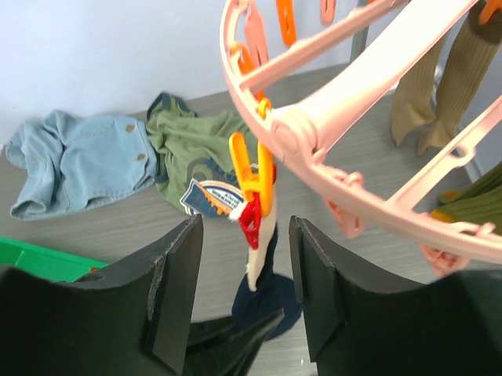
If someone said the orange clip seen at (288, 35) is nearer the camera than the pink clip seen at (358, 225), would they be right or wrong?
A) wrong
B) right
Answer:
A
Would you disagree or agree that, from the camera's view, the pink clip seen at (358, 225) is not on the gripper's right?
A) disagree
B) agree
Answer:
A
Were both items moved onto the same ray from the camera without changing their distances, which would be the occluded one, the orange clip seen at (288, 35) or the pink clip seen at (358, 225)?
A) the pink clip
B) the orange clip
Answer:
B
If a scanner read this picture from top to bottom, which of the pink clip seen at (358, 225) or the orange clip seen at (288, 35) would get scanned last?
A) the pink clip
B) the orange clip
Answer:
A
